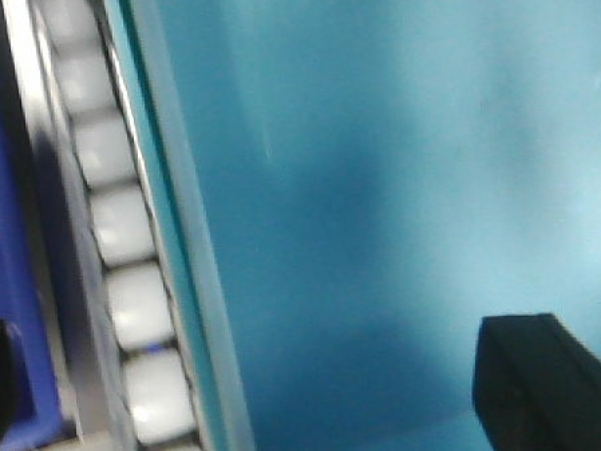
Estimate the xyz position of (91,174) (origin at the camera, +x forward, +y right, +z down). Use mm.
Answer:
(267, -86, -21)

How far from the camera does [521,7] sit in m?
0.254

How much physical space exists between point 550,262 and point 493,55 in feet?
0.263

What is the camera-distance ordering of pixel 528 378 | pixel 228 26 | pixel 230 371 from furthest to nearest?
pixel 228 26 > pixel 230 371 > pixel 528 378

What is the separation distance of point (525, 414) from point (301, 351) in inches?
6.15

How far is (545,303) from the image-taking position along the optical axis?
257 mm

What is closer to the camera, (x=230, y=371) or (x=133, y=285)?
(x=230, y=371)

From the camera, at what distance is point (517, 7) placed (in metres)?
0.254

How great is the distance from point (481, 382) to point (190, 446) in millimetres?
170

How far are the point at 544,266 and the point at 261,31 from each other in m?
0.137

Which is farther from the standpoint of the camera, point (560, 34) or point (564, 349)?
point (560, 34)

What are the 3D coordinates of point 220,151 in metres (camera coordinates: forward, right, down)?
(0.245, -0.030, -0.028)

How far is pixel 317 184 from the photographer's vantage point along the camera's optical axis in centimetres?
24.6

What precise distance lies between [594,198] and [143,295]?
0.175 metres

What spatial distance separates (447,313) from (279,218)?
0.231ft

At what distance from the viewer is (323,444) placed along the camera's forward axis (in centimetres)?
25.0

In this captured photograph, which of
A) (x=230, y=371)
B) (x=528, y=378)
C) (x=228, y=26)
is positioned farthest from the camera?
(x=228, y=26)

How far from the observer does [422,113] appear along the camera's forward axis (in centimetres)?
25.0

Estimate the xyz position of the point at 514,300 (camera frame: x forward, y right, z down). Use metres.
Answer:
(0.255, 0.078, 0.027)

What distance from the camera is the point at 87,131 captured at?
10.55 inches

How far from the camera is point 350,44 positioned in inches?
9.70

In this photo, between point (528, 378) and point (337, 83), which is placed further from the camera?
point (337, 83)

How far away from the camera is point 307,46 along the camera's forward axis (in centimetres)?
24.5
